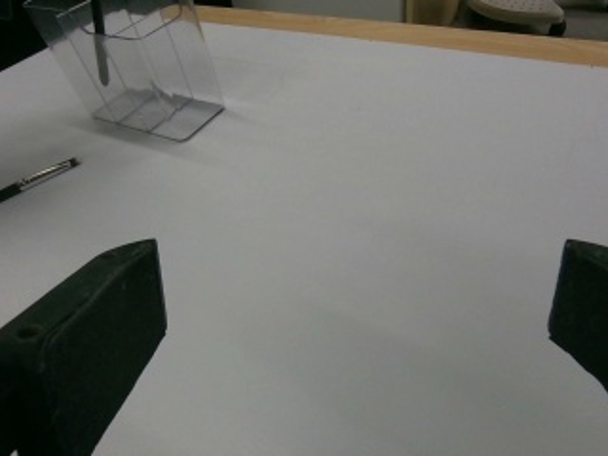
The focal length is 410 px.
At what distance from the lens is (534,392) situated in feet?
0.560

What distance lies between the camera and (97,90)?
353mm

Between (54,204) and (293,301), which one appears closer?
(293,301)

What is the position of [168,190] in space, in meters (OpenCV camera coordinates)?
(-0.098, -0.027, 0.302)

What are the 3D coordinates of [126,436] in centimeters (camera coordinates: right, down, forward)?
(-7.9, 9.3, 18.6)

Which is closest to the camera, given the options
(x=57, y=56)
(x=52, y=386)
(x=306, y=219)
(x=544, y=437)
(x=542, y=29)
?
(x=52, y=386)

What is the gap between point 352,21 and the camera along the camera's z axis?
0.510 metres

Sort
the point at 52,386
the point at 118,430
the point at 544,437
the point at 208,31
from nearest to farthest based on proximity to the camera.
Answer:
the point at 52,386
the point at 544,437
the point at 118,430
the point at 208,31

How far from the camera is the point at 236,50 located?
0.451 metres

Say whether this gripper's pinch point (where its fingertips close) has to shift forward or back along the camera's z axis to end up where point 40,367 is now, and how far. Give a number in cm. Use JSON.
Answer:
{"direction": "back", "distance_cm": 5.4}

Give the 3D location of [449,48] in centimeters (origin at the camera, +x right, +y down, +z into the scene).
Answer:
(15.2, -18.8, 42.5)

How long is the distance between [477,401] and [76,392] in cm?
16.0

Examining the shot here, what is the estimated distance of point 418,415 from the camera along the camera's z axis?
6.78 inches

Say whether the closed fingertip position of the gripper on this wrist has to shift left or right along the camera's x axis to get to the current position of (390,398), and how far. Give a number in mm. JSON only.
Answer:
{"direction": "right", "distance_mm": 25}

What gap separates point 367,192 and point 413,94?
126 mm

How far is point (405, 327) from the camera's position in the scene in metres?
0.200

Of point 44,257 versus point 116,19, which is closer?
point 44,257

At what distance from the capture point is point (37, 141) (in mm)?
379

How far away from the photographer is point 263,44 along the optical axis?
1.483 ft

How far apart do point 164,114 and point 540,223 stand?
27.5cm

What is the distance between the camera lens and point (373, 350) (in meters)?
0.195

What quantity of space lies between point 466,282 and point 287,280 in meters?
0.095

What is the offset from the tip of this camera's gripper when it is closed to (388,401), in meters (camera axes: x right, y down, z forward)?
(0.024, 0.069, 0.066)

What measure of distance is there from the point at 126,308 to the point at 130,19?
353 mm

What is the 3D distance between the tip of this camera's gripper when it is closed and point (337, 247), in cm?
13.0

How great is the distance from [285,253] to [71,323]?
0.182 metres
